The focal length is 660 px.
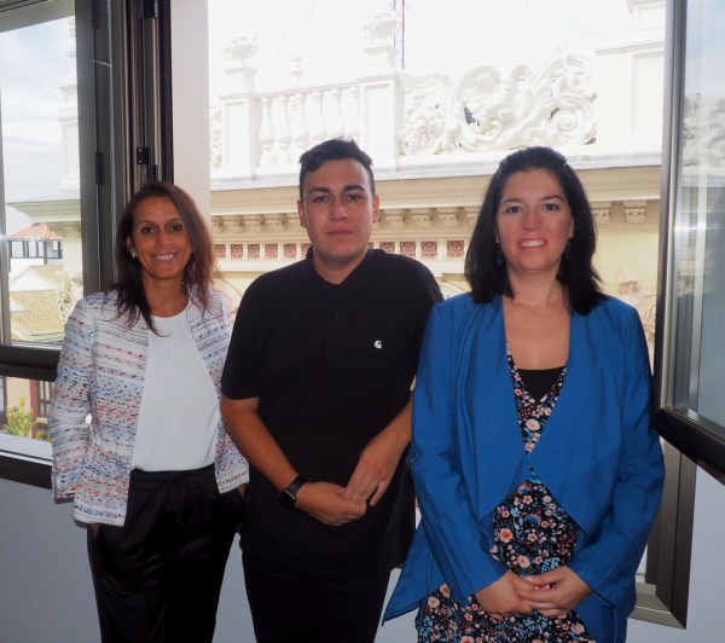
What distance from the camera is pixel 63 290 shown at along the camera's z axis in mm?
2057

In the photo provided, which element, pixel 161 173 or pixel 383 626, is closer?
pixel 383 626

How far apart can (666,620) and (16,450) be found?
1917 millimetres

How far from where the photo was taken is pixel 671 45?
0.98 meters

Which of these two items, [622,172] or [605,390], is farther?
[622,172]

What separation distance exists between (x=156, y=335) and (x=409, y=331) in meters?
0.53

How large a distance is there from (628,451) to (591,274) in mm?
290

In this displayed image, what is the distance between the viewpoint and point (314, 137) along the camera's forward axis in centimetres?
942

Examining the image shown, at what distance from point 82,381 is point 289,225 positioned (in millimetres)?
12140

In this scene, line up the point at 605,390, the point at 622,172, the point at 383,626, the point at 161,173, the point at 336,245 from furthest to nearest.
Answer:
the point at 622,172
the point at 161,173
the point at 383,626
the point at 336,245
the point at 605,390

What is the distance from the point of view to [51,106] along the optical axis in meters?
2.04

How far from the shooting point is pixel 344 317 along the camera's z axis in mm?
1226

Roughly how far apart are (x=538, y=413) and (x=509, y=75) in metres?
9.73

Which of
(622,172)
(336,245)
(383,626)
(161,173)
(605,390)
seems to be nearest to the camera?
(605,390)

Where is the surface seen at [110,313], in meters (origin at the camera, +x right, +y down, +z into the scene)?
(-0.52, -0.02, 1.36)

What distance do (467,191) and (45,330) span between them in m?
8.99

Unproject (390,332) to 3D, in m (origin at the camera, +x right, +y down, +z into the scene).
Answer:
(0.05, 0.02, 1.23)

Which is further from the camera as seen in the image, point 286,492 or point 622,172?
point 622,172

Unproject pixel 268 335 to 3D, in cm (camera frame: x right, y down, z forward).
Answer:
(-18, 3, 125)

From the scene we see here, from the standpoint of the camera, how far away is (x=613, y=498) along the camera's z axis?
1.03m

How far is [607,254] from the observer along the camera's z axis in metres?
11.4

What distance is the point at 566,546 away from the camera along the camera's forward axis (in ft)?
3.31

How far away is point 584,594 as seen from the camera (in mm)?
986
